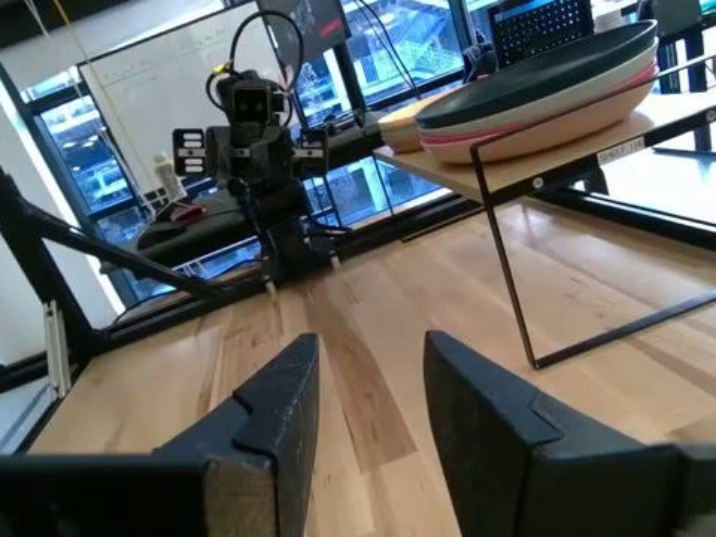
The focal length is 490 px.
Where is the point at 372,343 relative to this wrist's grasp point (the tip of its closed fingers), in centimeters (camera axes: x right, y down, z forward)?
(1.0, 5.9, 39.6)

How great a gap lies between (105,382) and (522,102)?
1.990 feet

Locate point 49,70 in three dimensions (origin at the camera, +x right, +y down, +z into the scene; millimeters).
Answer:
(-2094, -1343, 3139)

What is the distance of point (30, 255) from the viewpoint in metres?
0.673

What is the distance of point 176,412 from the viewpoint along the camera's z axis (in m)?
0.502

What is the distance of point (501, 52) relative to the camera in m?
2.273

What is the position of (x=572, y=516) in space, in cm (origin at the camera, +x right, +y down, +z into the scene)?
(2.3, 2.7, 5.4)

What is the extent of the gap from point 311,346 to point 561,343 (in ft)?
1.175

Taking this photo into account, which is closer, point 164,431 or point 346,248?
point 164,431

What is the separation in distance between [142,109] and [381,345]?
2439mm

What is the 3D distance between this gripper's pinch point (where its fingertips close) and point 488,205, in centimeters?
25.7

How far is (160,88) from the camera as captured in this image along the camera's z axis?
7.867ft

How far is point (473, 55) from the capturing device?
10.271 feet

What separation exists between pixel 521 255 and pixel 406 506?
35.5cm

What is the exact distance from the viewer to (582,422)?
0.222 ft

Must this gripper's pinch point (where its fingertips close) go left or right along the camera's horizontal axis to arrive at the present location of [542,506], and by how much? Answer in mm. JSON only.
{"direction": "right", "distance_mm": 19}

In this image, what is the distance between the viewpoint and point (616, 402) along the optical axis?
0.330 m

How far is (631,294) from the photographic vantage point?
43.7 cm

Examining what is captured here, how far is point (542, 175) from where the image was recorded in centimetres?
34.0

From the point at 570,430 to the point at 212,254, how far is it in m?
1.096

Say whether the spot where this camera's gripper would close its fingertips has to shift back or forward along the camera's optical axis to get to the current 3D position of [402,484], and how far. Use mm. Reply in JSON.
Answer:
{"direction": "forward", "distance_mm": 212}

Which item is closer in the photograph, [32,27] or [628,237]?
[628,237]

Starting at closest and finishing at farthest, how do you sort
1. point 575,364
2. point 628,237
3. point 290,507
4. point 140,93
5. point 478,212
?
point 290,507
point 575,364
point 628,237
point 478,212
point 140,93

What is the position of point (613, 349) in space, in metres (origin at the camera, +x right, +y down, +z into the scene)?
(0.193, 0.062, 0.379)

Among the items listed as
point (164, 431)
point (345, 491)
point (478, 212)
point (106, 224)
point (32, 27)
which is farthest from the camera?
point (106, 224)

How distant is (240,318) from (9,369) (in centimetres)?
42.7
